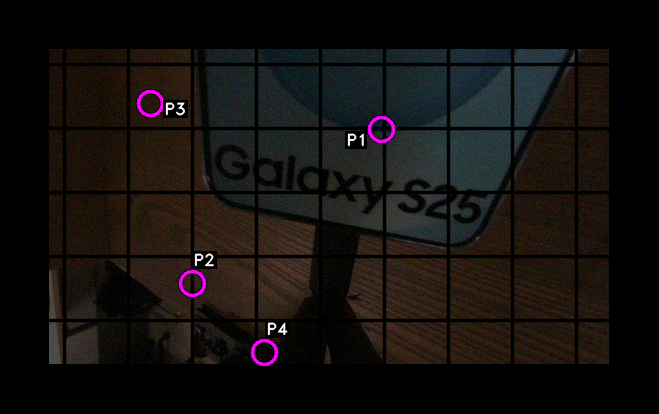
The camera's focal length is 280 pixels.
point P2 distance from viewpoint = 516mm
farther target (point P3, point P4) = Point P3
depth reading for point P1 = 61mm
